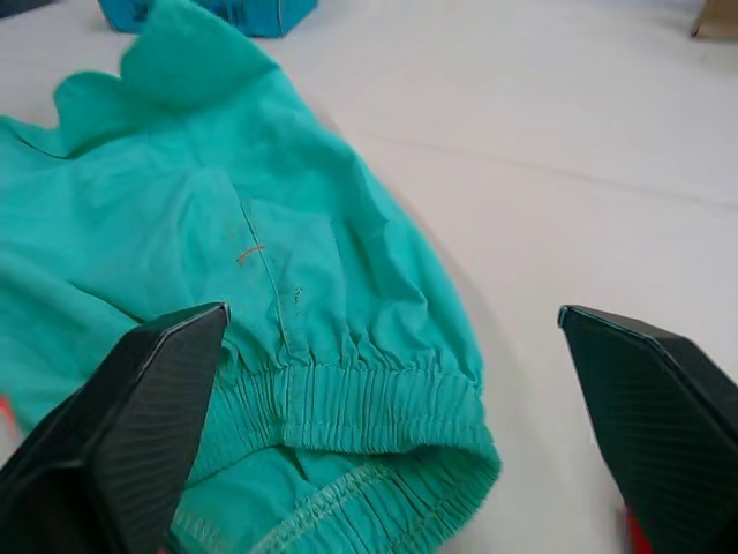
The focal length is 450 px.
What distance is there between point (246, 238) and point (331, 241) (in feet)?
0.117

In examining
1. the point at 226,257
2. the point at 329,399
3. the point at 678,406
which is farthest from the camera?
the point at 226,257

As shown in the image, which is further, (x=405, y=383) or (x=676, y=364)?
(x=405, y=383)

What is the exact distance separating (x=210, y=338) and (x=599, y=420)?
78mm

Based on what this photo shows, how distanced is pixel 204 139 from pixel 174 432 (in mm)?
253

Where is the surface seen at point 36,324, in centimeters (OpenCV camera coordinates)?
(-12.6, 2.1, 16.8)

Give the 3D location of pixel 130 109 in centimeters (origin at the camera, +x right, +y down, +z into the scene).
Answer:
(-15.8, -10.5, 29.5)

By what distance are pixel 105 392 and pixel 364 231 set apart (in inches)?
5.52

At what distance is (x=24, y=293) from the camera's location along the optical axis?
17.3 cm

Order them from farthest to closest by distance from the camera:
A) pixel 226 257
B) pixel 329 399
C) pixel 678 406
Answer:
1. pixel 226 257
2. pixel 329 399
3. pixel 678 406

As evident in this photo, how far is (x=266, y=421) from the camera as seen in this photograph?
12.9 cm

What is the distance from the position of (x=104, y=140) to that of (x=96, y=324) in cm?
19.3

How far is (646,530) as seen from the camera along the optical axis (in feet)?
0.235

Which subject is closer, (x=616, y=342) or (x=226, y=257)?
(x=616, y=342)

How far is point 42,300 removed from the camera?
0.554 ft

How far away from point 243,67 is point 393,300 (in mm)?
212

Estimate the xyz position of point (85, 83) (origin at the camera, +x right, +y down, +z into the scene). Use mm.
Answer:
(-180, -117, 284)

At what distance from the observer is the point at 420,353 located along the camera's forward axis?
5.52 inches

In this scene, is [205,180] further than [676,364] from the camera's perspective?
Yes

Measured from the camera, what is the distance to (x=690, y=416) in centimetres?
6.2

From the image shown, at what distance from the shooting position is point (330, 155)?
23.8 cm

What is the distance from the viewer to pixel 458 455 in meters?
0.124

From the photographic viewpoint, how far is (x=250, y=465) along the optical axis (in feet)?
0.421
